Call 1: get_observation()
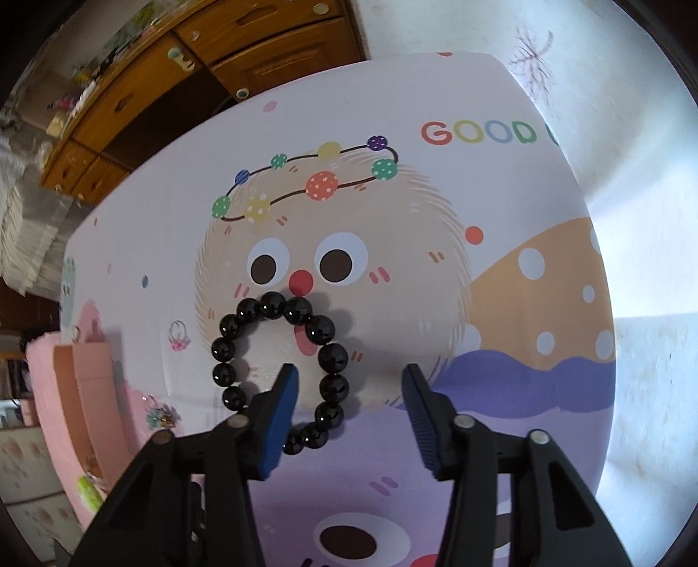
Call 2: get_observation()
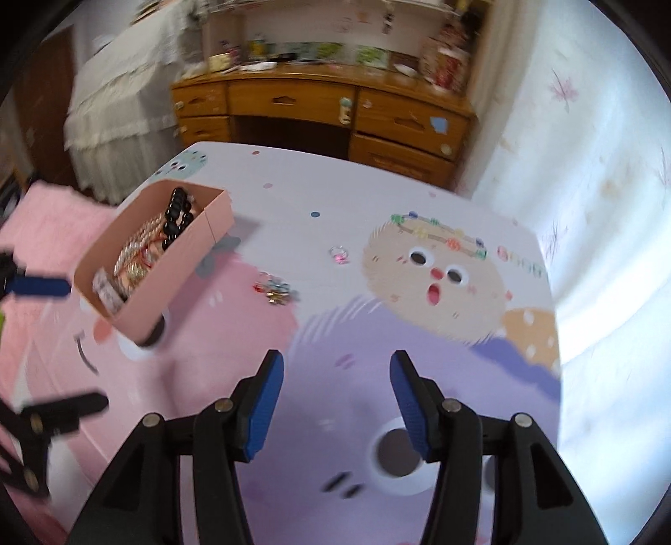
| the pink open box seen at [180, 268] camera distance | 213 mm |
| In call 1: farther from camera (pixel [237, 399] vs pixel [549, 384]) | pixel [237, 399] |
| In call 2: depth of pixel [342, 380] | 190 mm |
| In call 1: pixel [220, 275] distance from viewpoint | 159 mm |
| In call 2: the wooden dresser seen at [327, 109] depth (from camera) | 656 mm |
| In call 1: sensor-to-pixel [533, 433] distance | 62 mm |
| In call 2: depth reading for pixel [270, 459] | 151 mm |
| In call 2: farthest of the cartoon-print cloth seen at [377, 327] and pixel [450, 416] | the cartoon-print cloth seen at [377, 327] |
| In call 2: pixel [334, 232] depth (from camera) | 276 mm |
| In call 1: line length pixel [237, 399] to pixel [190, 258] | 105 mm |
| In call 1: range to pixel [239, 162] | 165 mm |
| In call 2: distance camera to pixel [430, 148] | 652 mm |
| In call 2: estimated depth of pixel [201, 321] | 205 mm |
